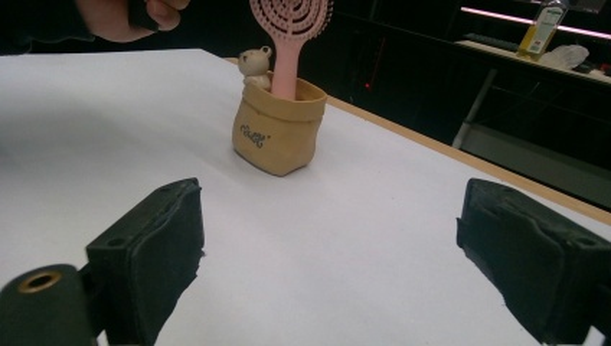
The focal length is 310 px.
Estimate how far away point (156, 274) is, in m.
0.067
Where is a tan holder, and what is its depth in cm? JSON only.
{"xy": [277, 123], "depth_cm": 27.2}
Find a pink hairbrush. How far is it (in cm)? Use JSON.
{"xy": [293, 19], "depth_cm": 25.9}
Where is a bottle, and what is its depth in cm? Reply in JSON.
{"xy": [548, 16], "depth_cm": 100.9}
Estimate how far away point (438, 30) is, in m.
1.429
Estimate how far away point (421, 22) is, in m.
1.491
